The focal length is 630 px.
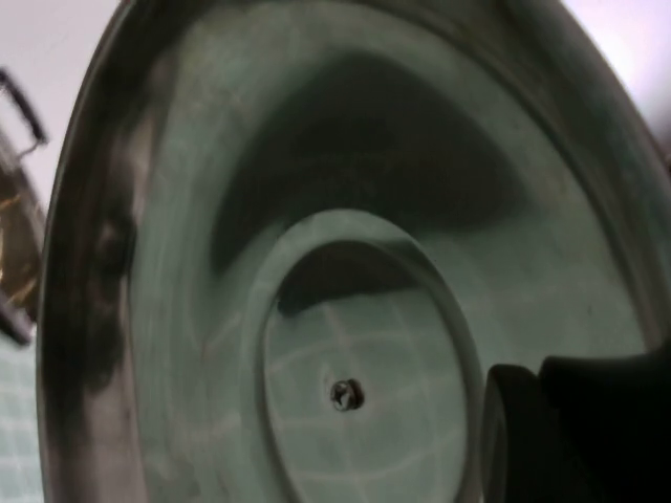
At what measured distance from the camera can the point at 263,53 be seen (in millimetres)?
185

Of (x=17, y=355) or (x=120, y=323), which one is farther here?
(x=17, y=355)

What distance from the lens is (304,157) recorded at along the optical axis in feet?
0.64

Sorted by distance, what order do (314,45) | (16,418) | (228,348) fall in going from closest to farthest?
(314,45), (228,348), (16,418)

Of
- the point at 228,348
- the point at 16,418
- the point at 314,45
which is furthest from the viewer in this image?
the point at 16,418

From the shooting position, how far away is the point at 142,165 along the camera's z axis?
220mm

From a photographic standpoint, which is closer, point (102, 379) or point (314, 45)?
point (314, 45)

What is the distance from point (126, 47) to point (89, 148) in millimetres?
39

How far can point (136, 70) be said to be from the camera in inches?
7.96

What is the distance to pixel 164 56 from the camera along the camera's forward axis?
0.20m

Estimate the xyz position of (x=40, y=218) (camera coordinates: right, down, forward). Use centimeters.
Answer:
(-28.3, -4.0, 62.0)

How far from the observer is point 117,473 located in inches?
9.07

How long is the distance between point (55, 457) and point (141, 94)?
0.14m

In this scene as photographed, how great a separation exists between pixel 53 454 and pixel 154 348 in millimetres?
54

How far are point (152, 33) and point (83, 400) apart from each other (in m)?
0.14

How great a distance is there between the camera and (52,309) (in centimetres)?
23.9

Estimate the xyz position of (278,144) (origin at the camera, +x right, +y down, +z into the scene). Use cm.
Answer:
(-1.7, -3.7, 20.0)

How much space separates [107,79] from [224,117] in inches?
1.56

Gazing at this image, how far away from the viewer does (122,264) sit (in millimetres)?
235

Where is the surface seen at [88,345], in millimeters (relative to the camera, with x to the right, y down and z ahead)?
(-91, 32, 240)

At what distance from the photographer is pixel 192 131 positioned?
210 mm

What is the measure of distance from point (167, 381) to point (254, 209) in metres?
0.07
